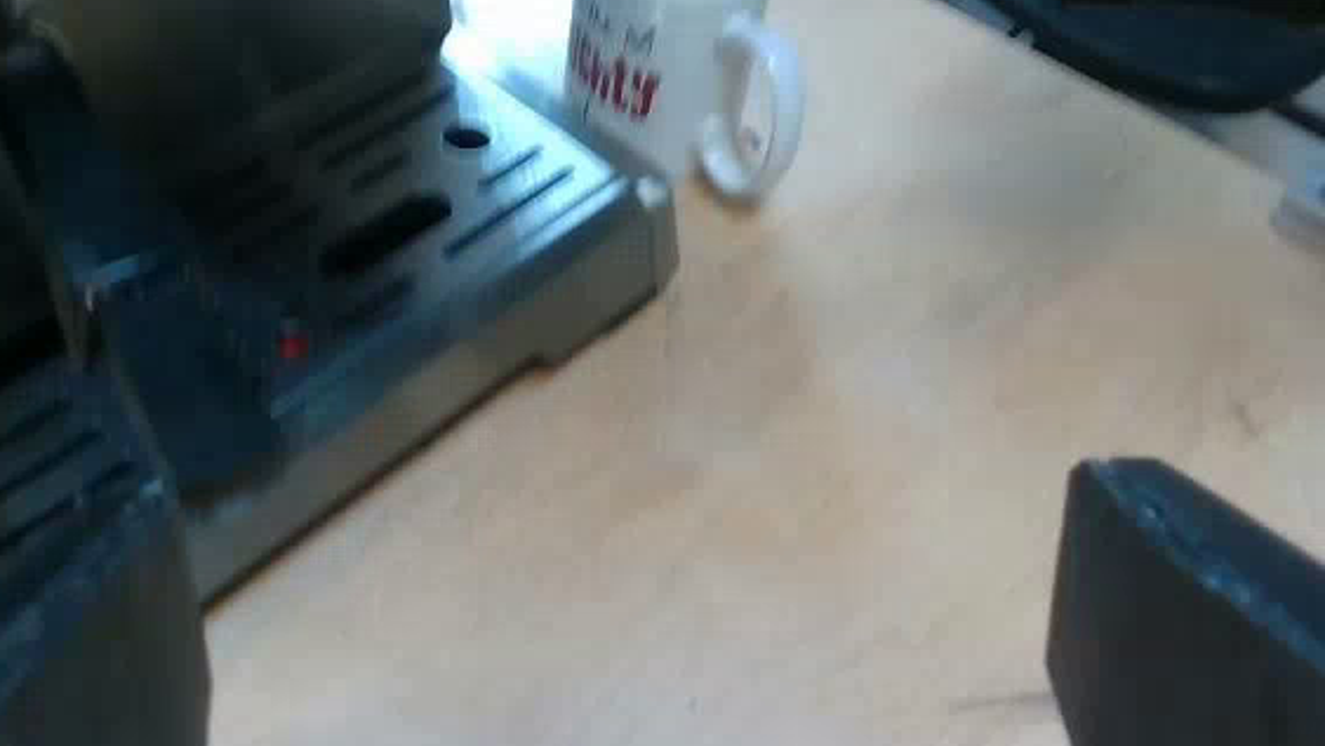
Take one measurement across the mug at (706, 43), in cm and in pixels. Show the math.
Physical size ≈ 9.2 cm
Edges: (573, 27), (795, 54)
Size in pixels = √((795 − 573)² + (54 − 27)²) = 224 px
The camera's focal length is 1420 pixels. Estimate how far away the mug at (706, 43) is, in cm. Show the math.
Depth = focal length × physical size / size in pixels = 1420 × 9.2 / 224 = 58.3 cm
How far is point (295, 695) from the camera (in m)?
0.426
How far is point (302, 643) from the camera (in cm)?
43.8
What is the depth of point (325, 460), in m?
0.438
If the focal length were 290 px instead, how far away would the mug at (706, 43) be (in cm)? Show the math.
Depth = focal length × physical size / size in pixels = 290 × 9.2 / 224 = 11.9 cm
